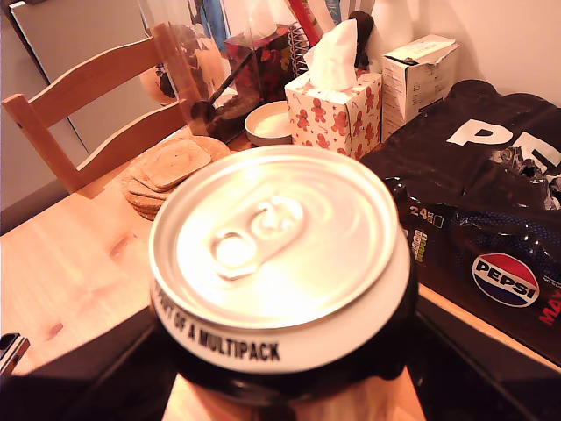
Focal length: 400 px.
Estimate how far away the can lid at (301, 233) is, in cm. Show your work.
True size ≈ 5.0 cm
Opposite edges: (150, 249), (397, 224)
Apparent size = √((397 - 150)² + (249 - 224)²) = 248 px
Depth = focal length · true size / apparent size = 400 · 5.0 / 248 = 8.1 cm
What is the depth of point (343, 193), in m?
0.088
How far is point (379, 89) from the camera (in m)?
0.592
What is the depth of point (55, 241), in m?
0.613
